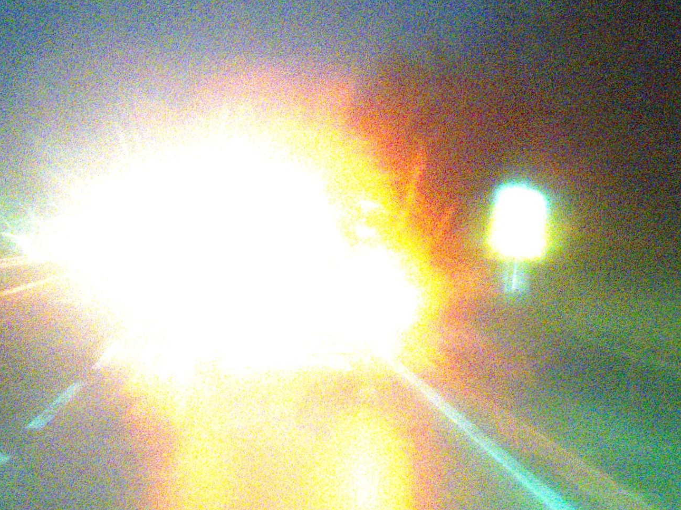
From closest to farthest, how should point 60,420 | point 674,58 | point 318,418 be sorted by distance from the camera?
point 60,420
point 318,418
point 674,58

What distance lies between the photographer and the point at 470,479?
37.8ft

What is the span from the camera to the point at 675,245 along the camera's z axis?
122 feet

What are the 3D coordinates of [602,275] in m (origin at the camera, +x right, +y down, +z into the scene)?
(5.75, 0.44, 39.85)

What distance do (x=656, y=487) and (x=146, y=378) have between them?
24.1 feet

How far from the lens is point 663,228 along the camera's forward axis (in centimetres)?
3862

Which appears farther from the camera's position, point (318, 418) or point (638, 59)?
point (638, 59)

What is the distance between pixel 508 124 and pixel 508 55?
1.52m

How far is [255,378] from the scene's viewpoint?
16.4 metres

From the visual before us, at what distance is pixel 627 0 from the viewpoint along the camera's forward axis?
128 feet

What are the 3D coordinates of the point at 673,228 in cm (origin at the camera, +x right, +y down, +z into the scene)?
(727, -57, 3953)

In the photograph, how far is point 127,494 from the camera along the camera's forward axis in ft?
35.0

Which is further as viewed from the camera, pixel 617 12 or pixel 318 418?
pixel 617 12

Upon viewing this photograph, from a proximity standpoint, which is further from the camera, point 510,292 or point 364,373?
point 510,292

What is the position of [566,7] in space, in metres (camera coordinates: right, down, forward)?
(4.96, -5.41, 39.82)

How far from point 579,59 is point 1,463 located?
29551 millimetres

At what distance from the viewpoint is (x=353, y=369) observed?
1666cm

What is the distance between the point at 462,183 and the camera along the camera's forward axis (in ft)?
132

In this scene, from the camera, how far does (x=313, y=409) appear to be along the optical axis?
1650 cm

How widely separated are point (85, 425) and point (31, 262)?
40.5 m

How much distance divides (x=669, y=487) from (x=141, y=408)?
269 inches

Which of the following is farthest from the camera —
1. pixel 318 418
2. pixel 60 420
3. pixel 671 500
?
pixel 318 418

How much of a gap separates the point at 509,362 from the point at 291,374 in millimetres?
24035
